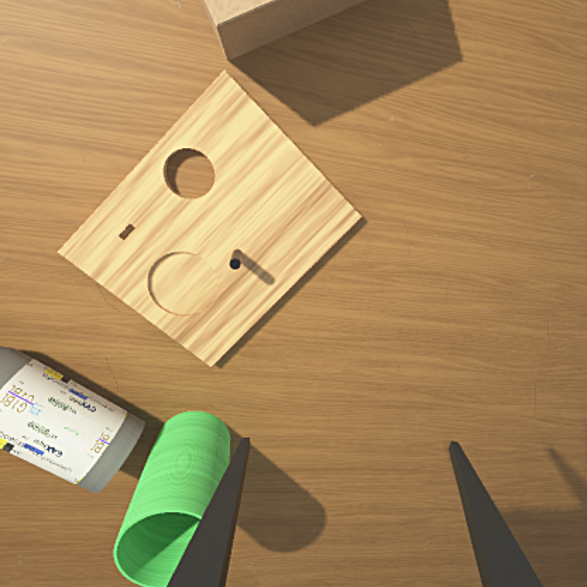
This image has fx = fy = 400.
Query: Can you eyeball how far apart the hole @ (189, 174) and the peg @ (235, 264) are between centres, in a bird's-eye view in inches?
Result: around 2.4 inches
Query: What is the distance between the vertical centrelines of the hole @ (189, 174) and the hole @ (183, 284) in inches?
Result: around 3.0 inches
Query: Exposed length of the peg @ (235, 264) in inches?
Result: around 1.1 inches
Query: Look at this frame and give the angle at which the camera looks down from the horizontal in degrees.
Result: around 71 degrees
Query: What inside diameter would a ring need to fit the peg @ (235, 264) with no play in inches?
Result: around 0.3 inches
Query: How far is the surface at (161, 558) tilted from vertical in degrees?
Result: around 0 degrees
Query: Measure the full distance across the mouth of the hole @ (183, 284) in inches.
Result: around 1.9 inches
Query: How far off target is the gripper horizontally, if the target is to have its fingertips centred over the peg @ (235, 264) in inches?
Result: around 2.0 inches
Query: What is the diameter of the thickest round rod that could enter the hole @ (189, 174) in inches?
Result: around 1.3 inches
